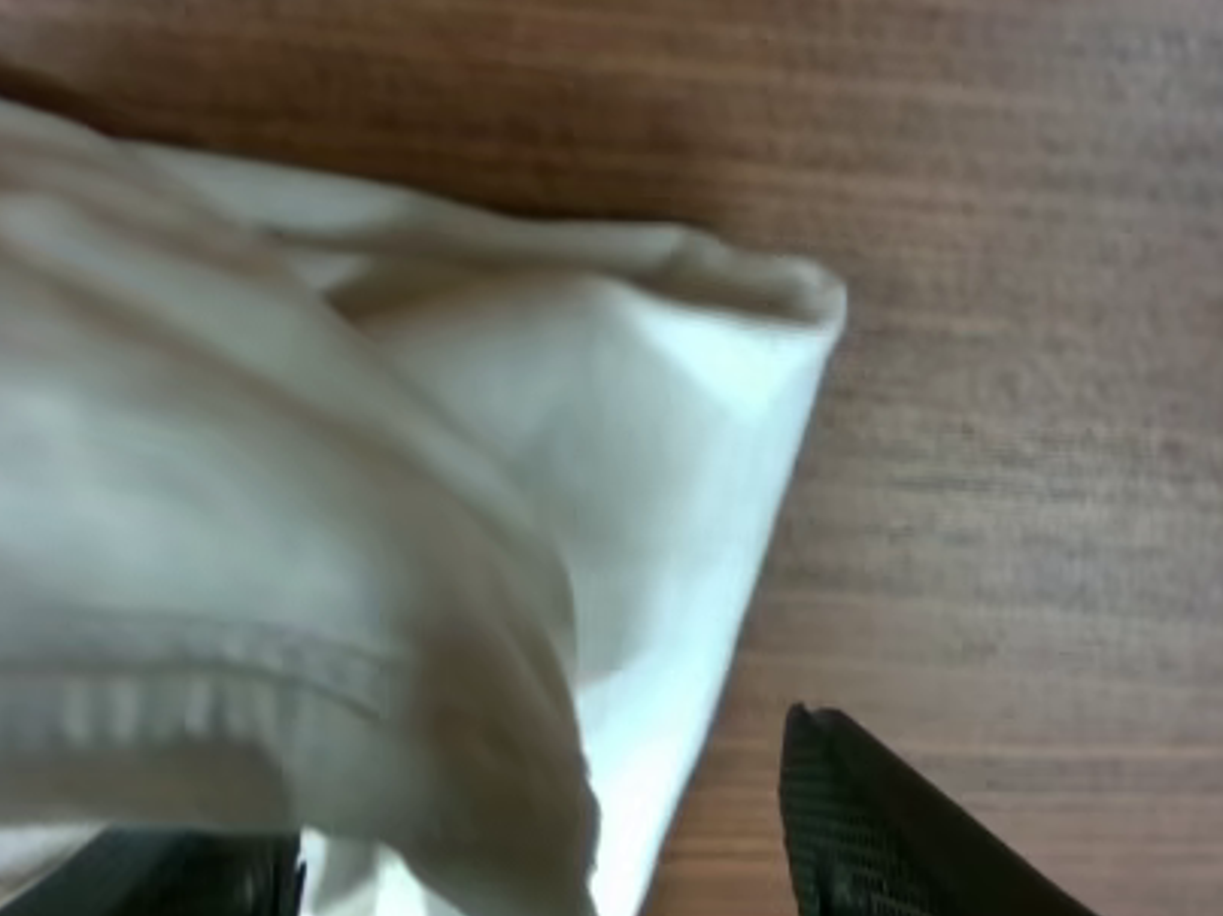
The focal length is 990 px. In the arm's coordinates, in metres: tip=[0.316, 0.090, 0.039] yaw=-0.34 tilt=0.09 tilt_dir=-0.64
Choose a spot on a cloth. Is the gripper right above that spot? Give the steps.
Cloth: pixel (192, 486)
Where the gripper would land: (539, 520)
Offset right in the picture ≈ -0.040 m
Offset up in the picture ≈ 0.012 m
Picture right, in the arm's axes = (cos(yaw), sin(yaw)) = (cos(-0.34), sin(-0.34)) = (0.943, -0.333)
Picture up, in the arm's axes = (-sin(yaw), cos(yaw)) = (0.333, 0.943)
Move = offset right · picture right + offset up · picture up = -0.040 · (0.943, -0.333) + 0.012 · (0.333, 0.943) = (-0.034, 0.025) m
Goal = tip + move = (0.316, 0.090) + (-0.034, 0.025) = (0.282, 0.115) m
Length of the move = √((-0.034)² + 0.025²) = 0.042 m
Lined up (within 0.02 m)? 0.042 ≥ 0.02, so no
